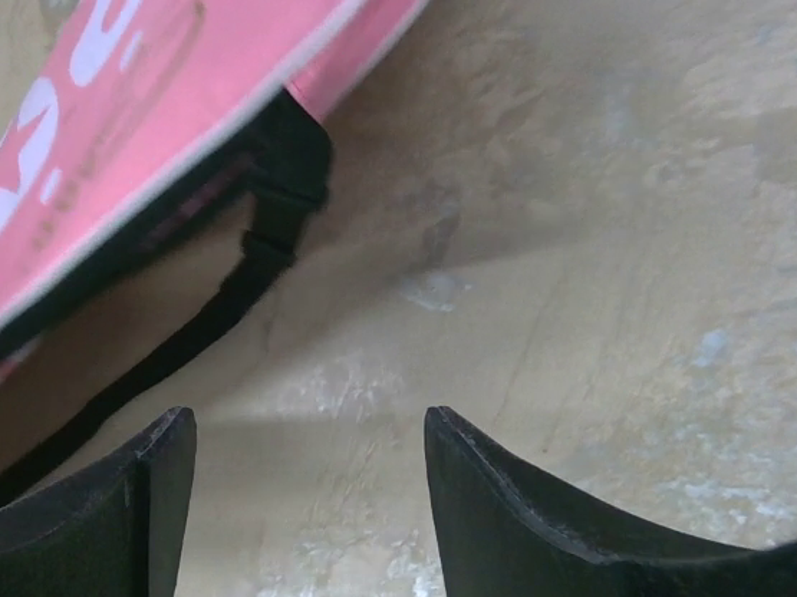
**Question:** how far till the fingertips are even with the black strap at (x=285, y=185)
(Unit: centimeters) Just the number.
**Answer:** 7.4

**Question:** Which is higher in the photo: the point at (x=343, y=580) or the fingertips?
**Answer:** the fingertips

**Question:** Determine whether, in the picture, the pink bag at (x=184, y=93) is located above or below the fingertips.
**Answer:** above

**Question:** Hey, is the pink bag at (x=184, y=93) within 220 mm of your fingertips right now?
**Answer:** yes

